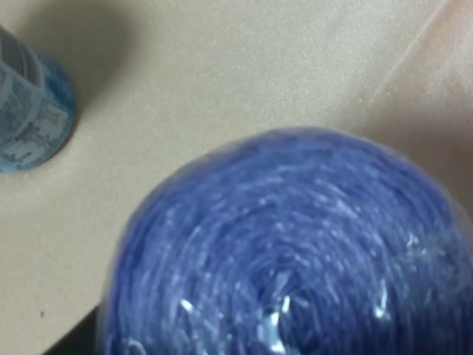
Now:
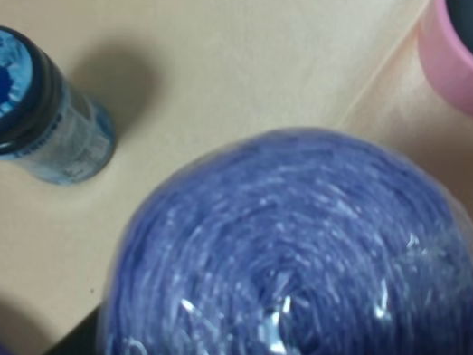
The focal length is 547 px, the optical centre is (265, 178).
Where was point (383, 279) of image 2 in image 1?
moved
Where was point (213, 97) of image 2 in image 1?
[208, 57]
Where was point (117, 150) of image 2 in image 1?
[79, 127]
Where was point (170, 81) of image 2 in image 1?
[151, 35]
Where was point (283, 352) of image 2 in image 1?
moved
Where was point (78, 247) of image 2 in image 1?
[26, 255]
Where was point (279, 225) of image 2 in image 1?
moved
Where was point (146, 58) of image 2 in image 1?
[120, 5]
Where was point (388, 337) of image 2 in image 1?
on the gripper
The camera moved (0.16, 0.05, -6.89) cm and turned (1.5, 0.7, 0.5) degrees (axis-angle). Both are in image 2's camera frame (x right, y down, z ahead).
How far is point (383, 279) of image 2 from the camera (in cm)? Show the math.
Same point in image 1: it moved, so can't triangulate
Estimated depth: about 7.3 cm
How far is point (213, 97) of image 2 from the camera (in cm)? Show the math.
Same point in image 1: (208, 57)
Lens distortion: small
Without the rotation = (208, 57) rotated by (-1.5, -0.7, -0.5) degrees = (201, 72)
Shift in y = 72 - 97 = -25 px
Pixels from centre = 72 - 178 = -106 px
Depth = (focal length * move down - pixels from centre * move ahead) / shift = (547 * 0.05 - (-106) * (-6.89)) / (-25) = (27.35 - 730.34) / (-25) = -702.99 / (-25) = 28.1 cm
